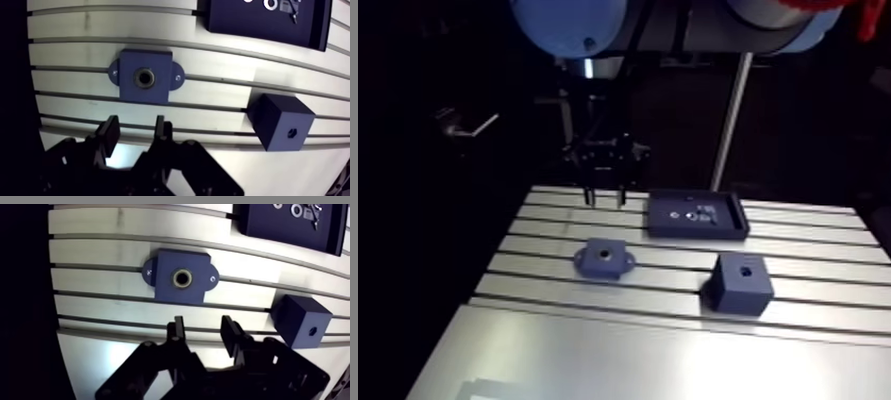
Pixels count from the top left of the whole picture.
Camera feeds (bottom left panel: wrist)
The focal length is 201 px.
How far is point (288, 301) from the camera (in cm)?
31.1
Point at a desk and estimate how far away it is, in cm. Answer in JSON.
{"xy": [104, 261], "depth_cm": 29.6}
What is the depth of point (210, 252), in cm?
29.3
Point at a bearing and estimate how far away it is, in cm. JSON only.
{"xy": [182, 272], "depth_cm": 27.9}
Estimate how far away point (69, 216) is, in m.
0.263
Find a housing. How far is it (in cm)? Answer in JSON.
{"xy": [166, 287], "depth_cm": 29.1}
